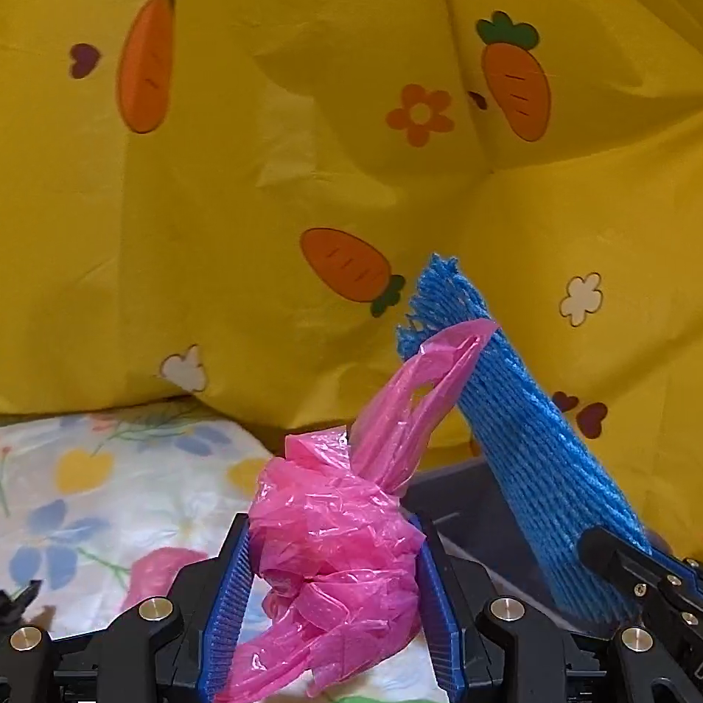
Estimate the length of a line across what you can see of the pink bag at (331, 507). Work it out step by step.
True size ≈ 4.2 cm
Edges: (258, 488), (419, 530)
Apparent size = √((419 − 258)² + (530 − 488)²) = 166 px
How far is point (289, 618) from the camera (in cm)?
10.0
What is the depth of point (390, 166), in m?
0.49
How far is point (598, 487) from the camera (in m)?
0.15
